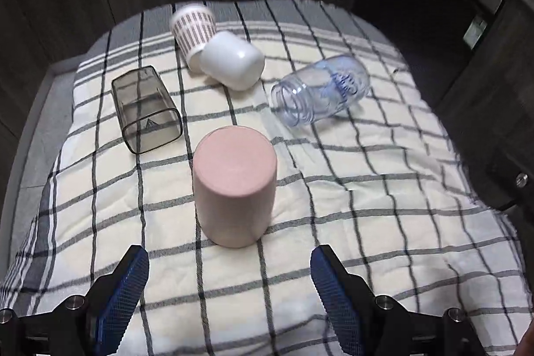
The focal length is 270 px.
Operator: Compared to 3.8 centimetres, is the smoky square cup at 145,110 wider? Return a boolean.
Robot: true
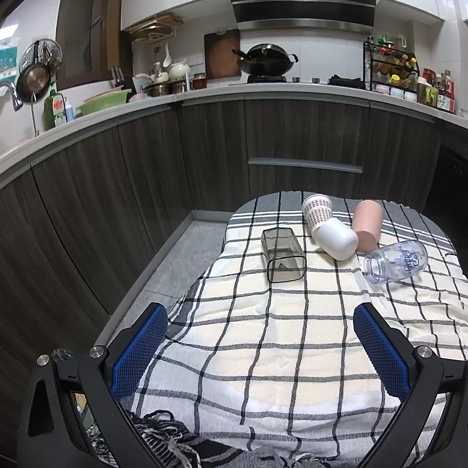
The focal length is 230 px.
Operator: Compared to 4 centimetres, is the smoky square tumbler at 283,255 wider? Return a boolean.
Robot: true
